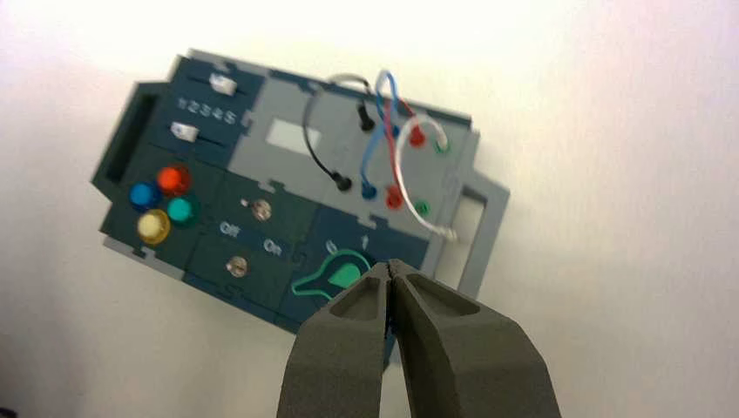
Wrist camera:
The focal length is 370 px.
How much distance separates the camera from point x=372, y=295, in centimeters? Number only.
10.2
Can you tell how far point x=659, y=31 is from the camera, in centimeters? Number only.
37.3
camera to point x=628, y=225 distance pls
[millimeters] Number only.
348
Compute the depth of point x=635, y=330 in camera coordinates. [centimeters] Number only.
32.9
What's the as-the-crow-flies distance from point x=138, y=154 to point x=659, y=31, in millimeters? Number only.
544
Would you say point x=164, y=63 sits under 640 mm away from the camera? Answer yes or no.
Yes
